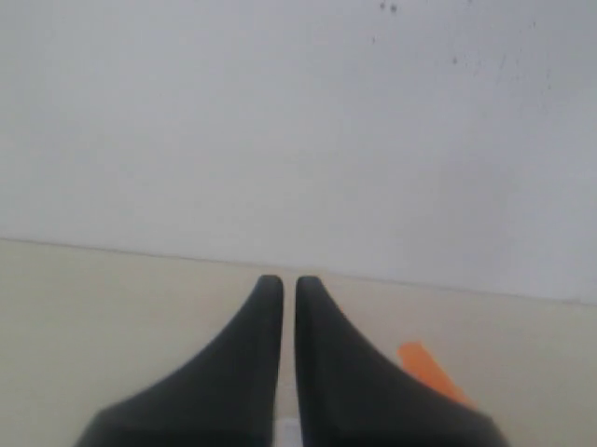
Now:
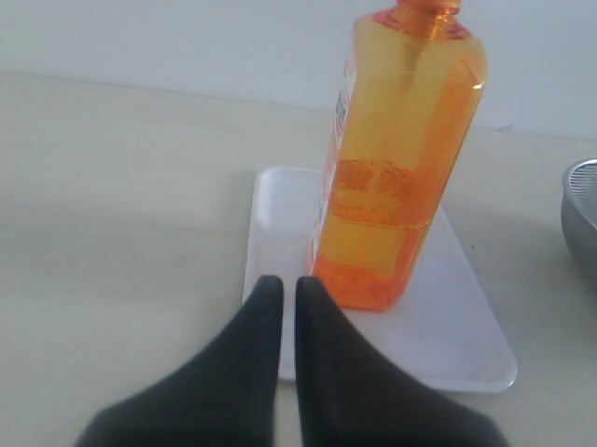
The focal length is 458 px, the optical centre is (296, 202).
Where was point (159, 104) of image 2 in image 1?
[157, 282]
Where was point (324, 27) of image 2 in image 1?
[340, 203]
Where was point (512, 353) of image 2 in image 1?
out of view
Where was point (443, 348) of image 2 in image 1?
out of view
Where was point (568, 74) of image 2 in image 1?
out of view
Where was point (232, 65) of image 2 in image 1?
[238, 235]
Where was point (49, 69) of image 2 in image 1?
[44, 236]
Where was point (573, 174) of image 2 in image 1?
out of view
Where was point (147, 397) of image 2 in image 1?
on the gripper
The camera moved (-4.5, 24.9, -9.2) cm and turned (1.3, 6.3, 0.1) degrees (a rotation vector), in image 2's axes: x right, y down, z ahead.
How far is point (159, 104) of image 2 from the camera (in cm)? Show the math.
Same point in image 1: (157, 282)
Lens distortion: small
Without the rotation = (157, 282) rotated by (-1.3, -6.3, -0.1) degrees = (99, 297)
Parallax in y = 297 - 104 = 193 px
Pixels from centre = 297 - 202 = 95 px
Depth = (focal length · move down - pixels from centre · move ahead) / parallax = (458 · 24.9 - 95 · (-9.2)) / 193 = (11404.2 - (-874)) / 193 = 12278.2 / 193 = 63.6 cm
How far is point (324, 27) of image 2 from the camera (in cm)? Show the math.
Same point in image 1: (340, 203)
Lens distortion: small
Without the rotation = (340, 203) rotated by (-1.3, -6.3, -0.1) degrees = (290, 213)
Parallax in y = 213 - 27 = 186 px
Pixels from centre = 213 - 202 = 11 px
Depth = (focal length · move down - pixels from centre · move ahead) / parallax = (458 · 24.9 - 11 · (-9.2)) / 186 = (11404.2 - (-101.2)) / 186 = 11505.4 / 186 = 61.9 cm
